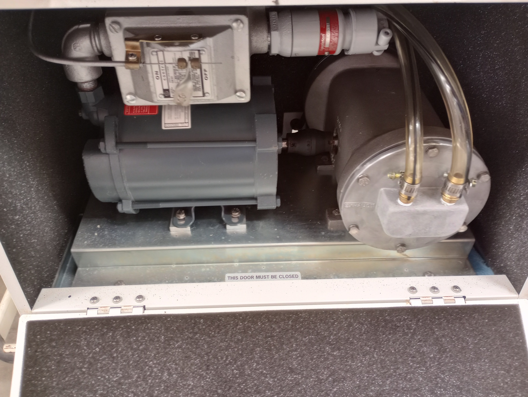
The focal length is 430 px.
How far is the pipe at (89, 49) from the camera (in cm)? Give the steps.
Edge pixels: (87, 23), (87, 91)
Physical span ≈ 7.3 cm
Span in the image = 91 - 23 = 68 px
Depth = focal length · physical span / span in the image = 430 · 7.3 / 68 = 46.2 cm
